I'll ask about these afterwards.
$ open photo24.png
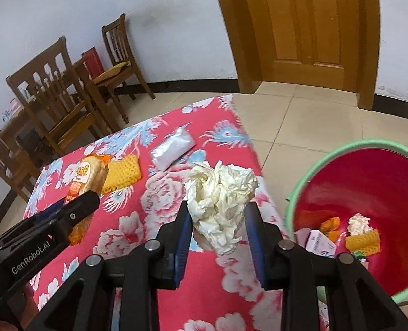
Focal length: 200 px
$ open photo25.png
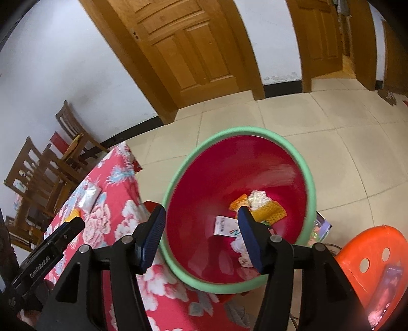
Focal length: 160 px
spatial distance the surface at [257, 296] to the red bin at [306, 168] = 23.8 inches
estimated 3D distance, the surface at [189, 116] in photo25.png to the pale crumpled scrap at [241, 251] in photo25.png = 51.3 inches
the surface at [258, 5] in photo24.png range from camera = 40.7 inches
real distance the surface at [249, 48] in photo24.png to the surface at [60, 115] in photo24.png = 52.6 inches
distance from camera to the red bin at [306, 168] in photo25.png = 6.3 inches
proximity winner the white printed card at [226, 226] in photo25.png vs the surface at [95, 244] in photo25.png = the surface at [95, 244] in photo25.png
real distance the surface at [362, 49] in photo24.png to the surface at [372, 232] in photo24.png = 47.5 inches
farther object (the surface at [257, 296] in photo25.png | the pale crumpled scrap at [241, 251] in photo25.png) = the surface at [257, 296] in photo25.png
